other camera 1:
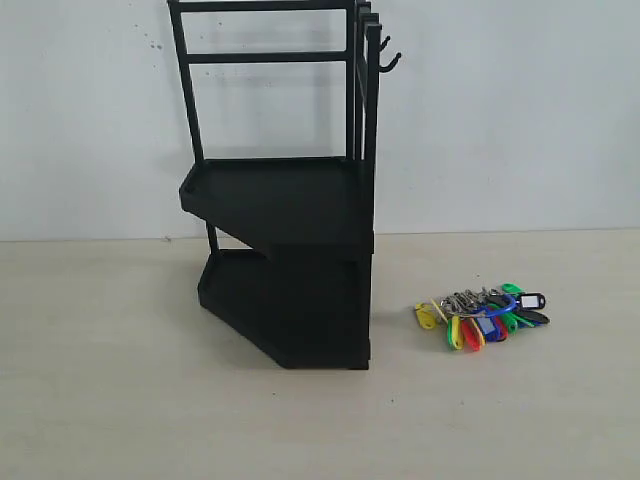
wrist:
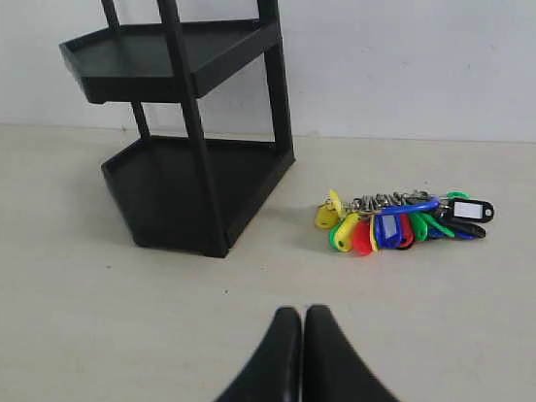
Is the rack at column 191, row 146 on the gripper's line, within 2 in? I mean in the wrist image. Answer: nope
